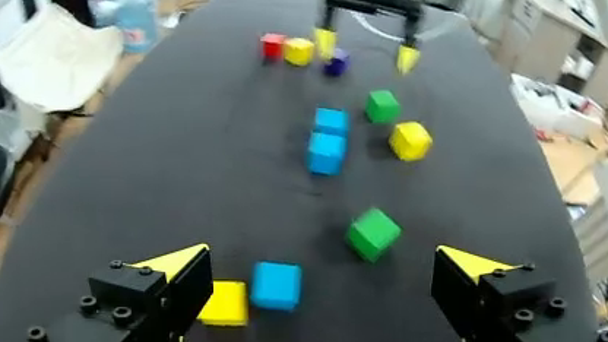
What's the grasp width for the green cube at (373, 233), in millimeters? It's about 39 mm across.
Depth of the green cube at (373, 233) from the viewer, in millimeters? It's 252 mm away.
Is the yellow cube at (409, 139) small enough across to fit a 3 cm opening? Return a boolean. false
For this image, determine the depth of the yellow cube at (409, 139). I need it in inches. Approximately 13.4 in.
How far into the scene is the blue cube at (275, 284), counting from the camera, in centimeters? Close to 20.9 cm.
